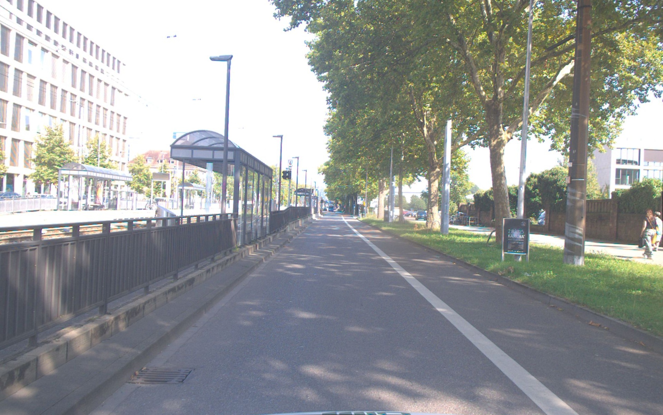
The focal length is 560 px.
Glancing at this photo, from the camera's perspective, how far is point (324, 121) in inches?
2129

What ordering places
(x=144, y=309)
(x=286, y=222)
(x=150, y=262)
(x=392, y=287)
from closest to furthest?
(x=144, y=309)
(x=150, y=262)
(x=392, y=287)
(x=286, y=222)

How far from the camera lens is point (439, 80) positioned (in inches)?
1080

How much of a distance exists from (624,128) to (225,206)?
2983 centimetres

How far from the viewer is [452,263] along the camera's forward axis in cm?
1558

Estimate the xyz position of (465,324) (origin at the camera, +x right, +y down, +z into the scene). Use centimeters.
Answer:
(172, 153, 747)

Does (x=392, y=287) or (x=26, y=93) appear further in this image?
(x=26, y=93)

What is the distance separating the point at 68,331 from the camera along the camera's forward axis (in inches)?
201

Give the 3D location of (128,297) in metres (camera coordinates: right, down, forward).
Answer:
(-2.53, 1.08, 6.77)

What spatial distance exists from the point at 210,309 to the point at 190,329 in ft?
4.10

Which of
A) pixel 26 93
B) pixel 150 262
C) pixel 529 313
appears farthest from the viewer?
pixel 26 93

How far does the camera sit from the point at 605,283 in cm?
1021

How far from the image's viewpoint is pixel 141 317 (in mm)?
6606

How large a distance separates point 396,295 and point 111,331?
524 cm

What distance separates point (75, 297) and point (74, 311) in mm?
135

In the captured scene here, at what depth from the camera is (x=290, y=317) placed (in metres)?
7.81

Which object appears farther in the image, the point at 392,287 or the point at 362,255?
the point at 362,255

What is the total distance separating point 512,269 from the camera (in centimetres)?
1224

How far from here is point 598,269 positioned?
531 inches

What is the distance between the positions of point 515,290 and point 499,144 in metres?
12.9

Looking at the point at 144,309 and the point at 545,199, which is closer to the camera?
the point at 144,309

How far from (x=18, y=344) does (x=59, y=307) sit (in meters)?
0.58

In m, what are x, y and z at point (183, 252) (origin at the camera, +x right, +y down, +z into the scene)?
(-2.52, 0.75, 9.15)
